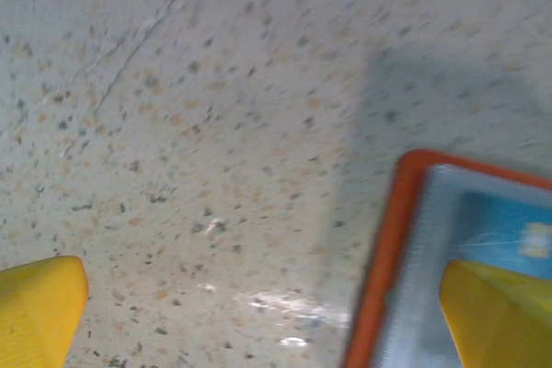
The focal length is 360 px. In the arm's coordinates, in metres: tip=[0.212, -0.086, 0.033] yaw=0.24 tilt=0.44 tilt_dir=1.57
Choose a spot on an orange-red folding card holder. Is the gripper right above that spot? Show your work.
Orange-red folding card holder: at (382, 276)
Going straight down, the gripper lands at: (253, 245)
Offset right in the image ≈ 0.044 m
Offset up in the image ≈ -0.012 m
Image right, in the arm's axes = (cos(yaw), sin(yaw)) = (cos(0.24), sin(0.24)) = (0.971, 0.238)
Image up, in the arm's axes = (-sin(yaw), cos(yaw)) = (-0.238, 0.971)
Move = offset right × image right + offset up × image up = 0.044 × (0.971, 0.238) + (-0.012) × (-0.238, 0.971) = (0.046, -0.001) m
New position = tip + move = (0.212, -0.086) + (0.046, -0.001) = (0.258, -0.087) m
Distance to move = √(0.046² + (-0.001)²) = 0.046 m
Lined up (within 0.02 m)? 0.046 ≥ 0.02, so no
